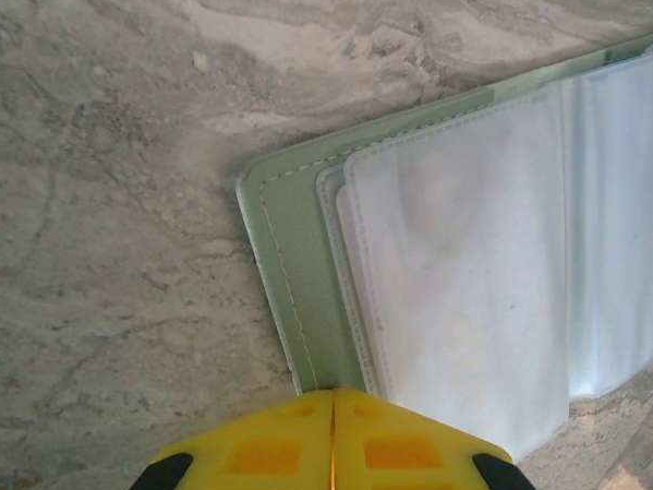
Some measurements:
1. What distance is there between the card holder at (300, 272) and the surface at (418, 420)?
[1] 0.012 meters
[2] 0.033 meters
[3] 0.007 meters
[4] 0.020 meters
[2]
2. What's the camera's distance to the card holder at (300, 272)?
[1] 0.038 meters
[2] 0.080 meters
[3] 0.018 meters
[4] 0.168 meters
[2]
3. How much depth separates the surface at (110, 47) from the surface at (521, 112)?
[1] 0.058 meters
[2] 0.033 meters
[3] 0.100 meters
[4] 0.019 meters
[2]
